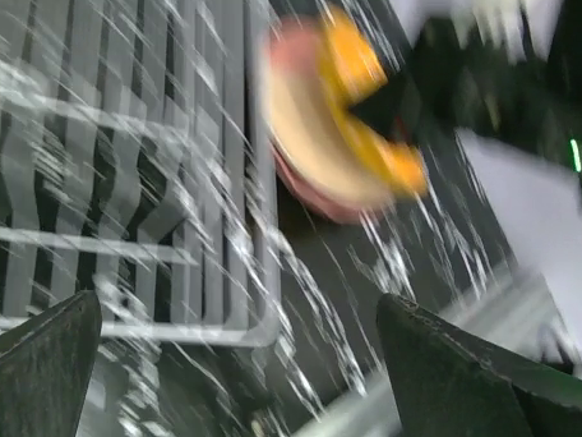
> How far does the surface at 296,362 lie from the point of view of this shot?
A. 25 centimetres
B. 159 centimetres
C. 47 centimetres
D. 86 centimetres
C
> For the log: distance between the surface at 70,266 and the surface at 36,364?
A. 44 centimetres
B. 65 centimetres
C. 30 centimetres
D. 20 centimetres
C
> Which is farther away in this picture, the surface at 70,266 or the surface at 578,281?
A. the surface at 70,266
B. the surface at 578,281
B
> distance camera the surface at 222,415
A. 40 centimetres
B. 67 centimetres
A
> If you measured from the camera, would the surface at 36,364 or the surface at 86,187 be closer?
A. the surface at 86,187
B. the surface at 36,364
B
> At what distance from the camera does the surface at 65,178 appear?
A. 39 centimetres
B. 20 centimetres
A
